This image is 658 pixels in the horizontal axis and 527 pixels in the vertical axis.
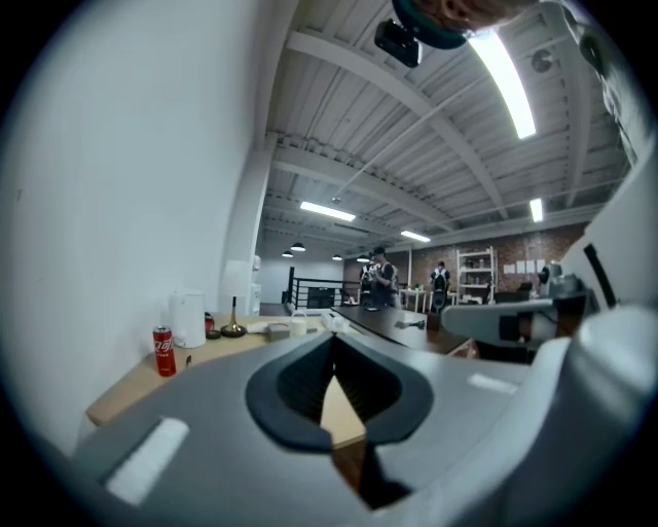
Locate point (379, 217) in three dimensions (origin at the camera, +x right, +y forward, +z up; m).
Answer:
(1.418, 4.113, 1.127)

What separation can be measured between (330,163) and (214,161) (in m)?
1.837

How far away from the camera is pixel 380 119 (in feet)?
4.626

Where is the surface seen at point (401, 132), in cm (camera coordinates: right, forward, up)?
(91.6, 152.6, 159.1)

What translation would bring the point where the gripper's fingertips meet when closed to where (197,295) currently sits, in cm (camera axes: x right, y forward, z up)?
(-51.4, 37.4, -9.3)

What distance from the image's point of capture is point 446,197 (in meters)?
2.691

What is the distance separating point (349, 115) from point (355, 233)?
3.453 m

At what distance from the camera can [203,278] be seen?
844 mm

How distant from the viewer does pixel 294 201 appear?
145.33 inches

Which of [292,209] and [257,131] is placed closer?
[257,131]

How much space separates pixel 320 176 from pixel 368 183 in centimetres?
83.3

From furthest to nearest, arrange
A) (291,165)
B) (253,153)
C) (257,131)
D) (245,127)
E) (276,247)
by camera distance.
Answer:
(276,247) → (291,165) → (253,153) → (257,131) → (245,127)

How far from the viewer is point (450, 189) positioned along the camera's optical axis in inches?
95.98

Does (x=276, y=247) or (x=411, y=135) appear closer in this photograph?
(x=411, y=135)

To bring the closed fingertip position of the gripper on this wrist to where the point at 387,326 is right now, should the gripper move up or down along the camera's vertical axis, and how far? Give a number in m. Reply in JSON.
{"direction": "down", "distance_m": 0.433}

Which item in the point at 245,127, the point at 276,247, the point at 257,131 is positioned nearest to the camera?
the point at 245,127

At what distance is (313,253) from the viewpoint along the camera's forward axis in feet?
16.997

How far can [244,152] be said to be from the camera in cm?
121.1

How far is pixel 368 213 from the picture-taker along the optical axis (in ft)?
13.028

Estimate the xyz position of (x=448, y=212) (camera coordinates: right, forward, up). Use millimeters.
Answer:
(3060, 3289, 1164)

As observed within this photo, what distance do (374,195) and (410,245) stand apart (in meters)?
3.025

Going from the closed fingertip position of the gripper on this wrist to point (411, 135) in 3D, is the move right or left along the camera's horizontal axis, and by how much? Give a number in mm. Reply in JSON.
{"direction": "right", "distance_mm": 1051}

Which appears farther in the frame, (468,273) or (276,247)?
(276,247)

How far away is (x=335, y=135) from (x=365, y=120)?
1.428ft

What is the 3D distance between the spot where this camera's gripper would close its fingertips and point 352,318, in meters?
1.204

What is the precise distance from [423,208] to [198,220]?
371.3 centimetres

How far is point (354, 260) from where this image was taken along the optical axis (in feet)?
16.762
